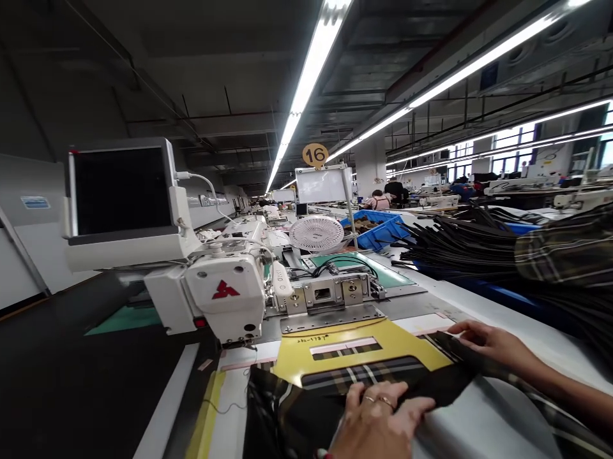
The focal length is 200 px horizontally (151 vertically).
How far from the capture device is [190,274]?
0.266m

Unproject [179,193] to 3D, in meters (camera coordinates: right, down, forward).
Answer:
(-0.190, -0.071, 0.285)

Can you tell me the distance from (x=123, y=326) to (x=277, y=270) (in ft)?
1.722

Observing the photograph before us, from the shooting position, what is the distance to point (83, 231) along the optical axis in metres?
0.260

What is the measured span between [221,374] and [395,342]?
12.40 inches

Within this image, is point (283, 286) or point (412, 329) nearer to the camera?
point (283, 286)

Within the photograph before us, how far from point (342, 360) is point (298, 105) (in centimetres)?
256.2

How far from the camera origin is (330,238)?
655 mm

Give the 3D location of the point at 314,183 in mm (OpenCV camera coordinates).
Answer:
(32, -308, 1024)

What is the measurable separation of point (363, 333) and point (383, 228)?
113.5cm

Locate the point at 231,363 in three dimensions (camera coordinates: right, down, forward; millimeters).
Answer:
(-133, 313, 342)

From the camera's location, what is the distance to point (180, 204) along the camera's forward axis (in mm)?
282

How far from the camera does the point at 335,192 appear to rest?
108.0 cm

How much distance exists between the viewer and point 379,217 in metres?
1.673

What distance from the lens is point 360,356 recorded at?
1.163 ft

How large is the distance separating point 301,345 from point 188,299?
242mm

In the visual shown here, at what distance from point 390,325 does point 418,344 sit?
58 mm

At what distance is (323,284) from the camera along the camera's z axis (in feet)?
1.544

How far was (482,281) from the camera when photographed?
632 millimetres
